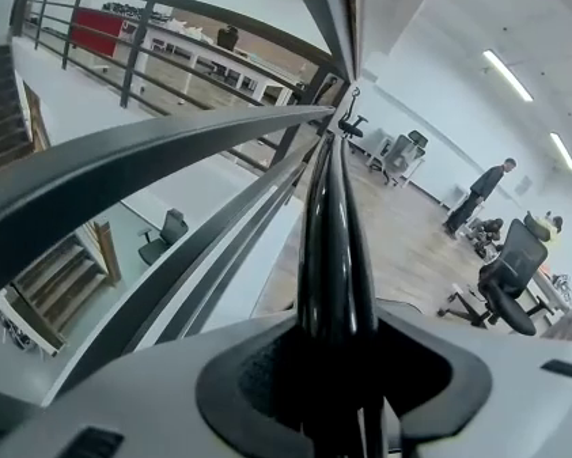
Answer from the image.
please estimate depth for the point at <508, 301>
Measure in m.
0.895
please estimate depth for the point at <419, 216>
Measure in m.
2.783
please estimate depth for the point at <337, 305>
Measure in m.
0.083
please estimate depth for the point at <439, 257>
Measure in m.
2.011
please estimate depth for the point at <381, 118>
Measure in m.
3.683
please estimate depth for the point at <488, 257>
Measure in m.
2.844
